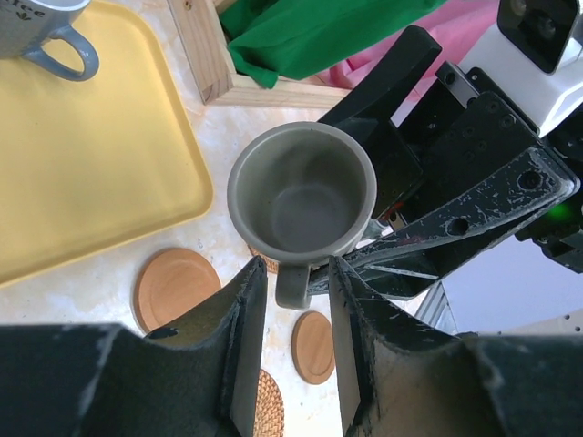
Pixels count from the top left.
> The blue handle would vanish from the frame earliest under a pan in which direction, left or right?
A. right
B. left
A. right
> If I drag the grey cup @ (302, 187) straight toward the blue handle, which way does it move in the image, right or left?
A. left
B. right
A. left
> Was the camera aimed too far right to have the yellow tray @ (104, 168) centred?
A. no
B. yes
B. yes
> For someone behind the camera facing the same way, is the yellow tray @ (104, 168) on their left-hand side?
A. yes
B. no
A. yes
